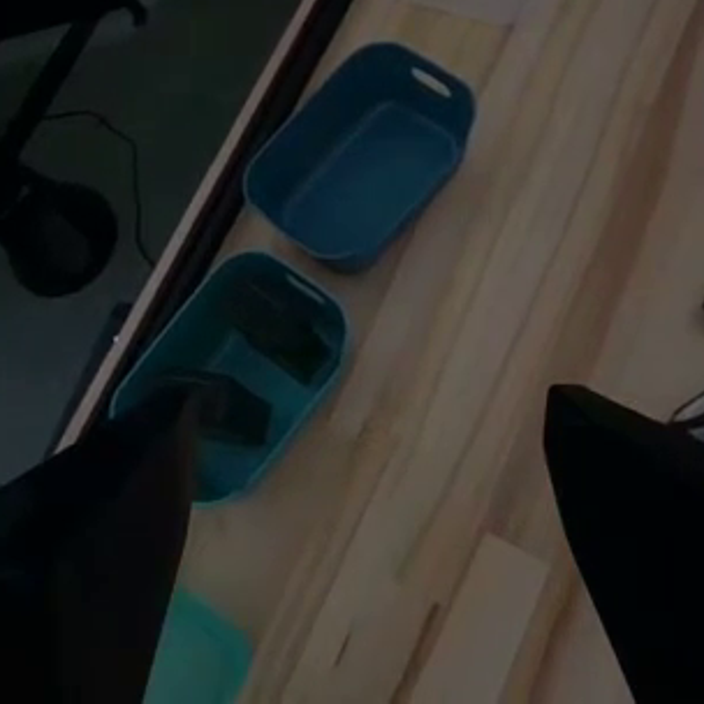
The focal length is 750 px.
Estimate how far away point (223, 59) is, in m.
1.68
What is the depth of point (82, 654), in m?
0.07
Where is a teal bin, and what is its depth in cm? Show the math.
Pixel: (260, 330)
Opposite edges: (173, 322), (298, 427)
Apparent size = sqrt((298 - 173)^2 + (427 - 322)^2) = 163 px
Physical size ≈ 11.0 cm
Distance = focal length * physical size / apparent size = 750 * 11.0 / 163 = 50.6 cm
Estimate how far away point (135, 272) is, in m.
1.55
